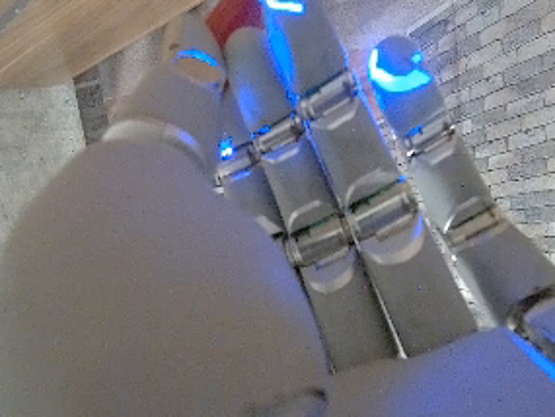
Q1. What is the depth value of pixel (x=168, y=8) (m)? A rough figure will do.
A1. It's about 0.70 m away.

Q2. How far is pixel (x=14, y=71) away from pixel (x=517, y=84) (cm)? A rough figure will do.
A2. approx 81 cm

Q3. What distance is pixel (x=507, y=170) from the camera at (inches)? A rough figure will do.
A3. I'd say 22 in.

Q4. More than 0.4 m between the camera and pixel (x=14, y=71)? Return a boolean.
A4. true

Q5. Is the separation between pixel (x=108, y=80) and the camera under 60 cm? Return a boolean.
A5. false

